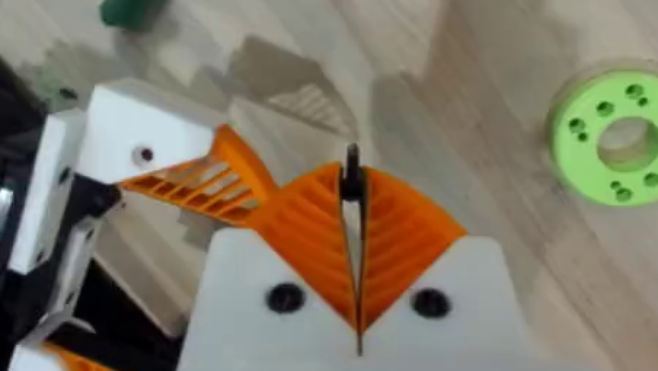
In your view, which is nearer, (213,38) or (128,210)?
(213,38)

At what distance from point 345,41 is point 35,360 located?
253 mm

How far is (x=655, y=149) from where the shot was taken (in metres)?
0.329

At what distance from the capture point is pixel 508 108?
353 mm

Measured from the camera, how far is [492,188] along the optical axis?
0.377 meters

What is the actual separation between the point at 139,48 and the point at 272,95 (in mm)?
104

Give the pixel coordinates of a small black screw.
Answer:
[351, 176]

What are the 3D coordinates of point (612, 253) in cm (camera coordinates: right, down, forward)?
(20.3, 4.9, 37.9)

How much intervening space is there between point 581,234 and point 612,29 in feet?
0.473

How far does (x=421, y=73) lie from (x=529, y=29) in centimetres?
7.3

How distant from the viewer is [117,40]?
0.388m

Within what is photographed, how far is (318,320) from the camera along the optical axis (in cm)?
13.8

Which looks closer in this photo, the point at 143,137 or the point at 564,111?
the point at 143,137

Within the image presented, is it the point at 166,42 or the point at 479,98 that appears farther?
the point at 166,42

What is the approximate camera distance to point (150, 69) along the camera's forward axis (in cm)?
39.2

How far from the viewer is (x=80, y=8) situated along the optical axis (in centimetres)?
38.3

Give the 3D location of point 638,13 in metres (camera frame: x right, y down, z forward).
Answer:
(0.189, -0.105, 0.315)

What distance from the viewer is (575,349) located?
16.37 inches
